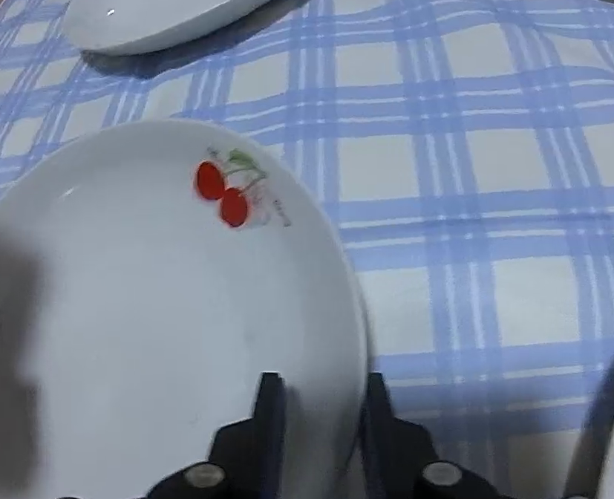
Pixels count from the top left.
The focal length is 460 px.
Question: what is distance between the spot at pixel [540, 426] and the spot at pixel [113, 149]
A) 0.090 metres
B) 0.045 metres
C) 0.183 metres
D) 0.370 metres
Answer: C

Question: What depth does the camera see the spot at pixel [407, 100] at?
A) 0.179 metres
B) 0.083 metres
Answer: A

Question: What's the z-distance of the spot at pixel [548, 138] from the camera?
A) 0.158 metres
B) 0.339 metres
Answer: A

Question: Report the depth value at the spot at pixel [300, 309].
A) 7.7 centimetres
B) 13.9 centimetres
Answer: B

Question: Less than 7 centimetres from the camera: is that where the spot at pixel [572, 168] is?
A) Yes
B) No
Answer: B

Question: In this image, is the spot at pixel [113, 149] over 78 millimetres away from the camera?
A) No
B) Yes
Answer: B

